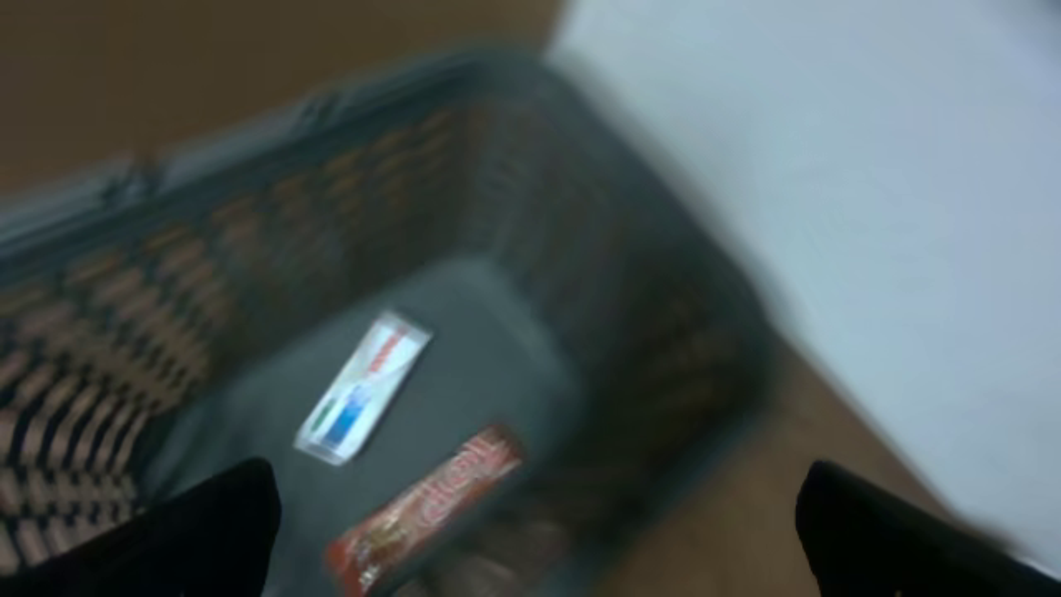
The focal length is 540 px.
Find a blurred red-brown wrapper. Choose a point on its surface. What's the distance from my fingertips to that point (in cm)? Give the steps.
Where the fingertips would meet: pixel (529, 490), depth ≈ 9.5 cm
Blurred red-brown wrapper: pixel (428, 496), depth ≈ 45.2 cm
Forward = object depth - fingertip depth = 45.2 - 9.5 = 35.7 cm
Right of the fingertips ≈ -8.8 cm
Down from the fingertips ≈ 13.2 cm
Distance = √(forward² + right² + down²) = √(35.7² + (-8.8)² + 13.2²) = 39.1 cm
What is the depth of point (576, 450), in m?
0.48
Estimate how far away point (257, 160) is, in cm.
30.1
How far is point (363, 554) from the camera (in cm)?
42.8
